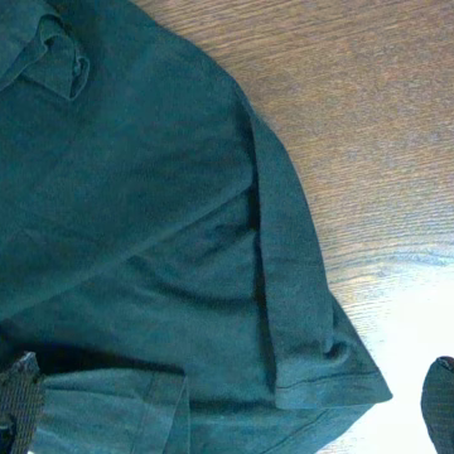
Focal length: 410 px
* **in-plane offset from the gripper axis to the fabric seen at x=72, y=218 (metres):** left: 0.127 and down: 0.058
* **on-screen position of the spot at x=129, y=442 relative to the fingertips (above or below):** below
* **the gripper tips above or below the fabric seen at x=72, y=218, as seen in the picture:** below
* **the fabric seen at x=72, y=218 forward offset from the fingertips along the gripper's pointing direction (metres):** 0.223
